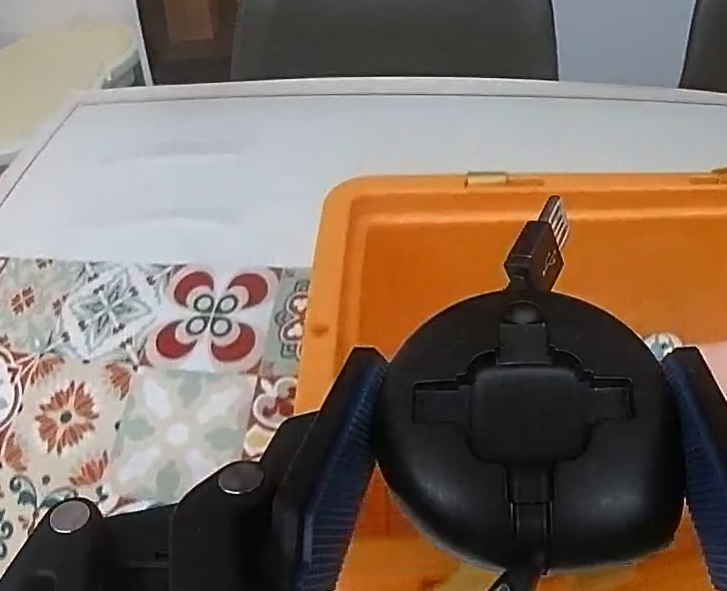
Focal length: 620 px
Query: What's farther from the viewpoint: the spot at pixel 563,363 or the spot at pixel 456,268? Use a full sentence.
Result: From the camera's viewpoint, the farther of the spot at pixel 563,363 and the spot at pixel 456,268 is the spot at pixel 456,268.
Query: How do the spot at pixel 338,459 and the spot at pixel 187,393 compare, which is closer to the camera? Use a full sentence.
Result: Between the spot at pixel 338,459 and the spot at pixel 187,393, the one that comes first in depth is the spot at pixel 338,459.
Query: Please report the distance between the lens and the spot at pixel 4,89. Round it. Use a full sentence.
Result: From the lens, the spot at pixel 4,89 is about 132 centimetres away.
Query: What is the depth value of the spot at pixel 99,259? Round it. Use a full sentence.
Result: In this image, the depth of the spot at pixel 99,259 is roughly 50 centimetres.
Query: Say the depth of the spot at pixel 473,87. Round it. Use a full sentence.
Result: From the lens, the spot at pixel 473,87 is about 64 centimetres away.
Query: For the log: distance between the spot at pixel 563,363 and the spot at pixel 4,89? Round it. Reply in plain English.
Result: Straight-line distance, the spot at pixel 563,363 to the spot at pixel 4,89: 163 centimetres.
